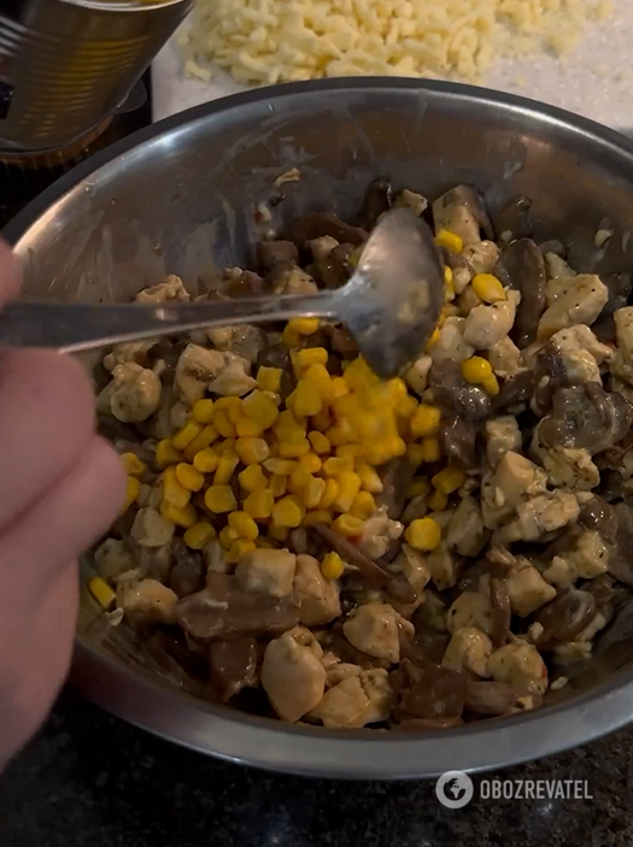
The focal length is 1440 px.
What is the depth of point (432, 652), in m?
0.499
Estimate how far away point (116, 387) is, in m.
0.534
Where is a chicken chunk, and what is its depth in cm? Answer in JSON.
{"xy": [292, 677], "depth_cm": 45.8}
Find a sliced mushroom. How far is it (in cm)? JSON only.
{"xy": [233, 611], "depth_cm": 47.8}
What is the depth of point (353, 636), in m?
0.485
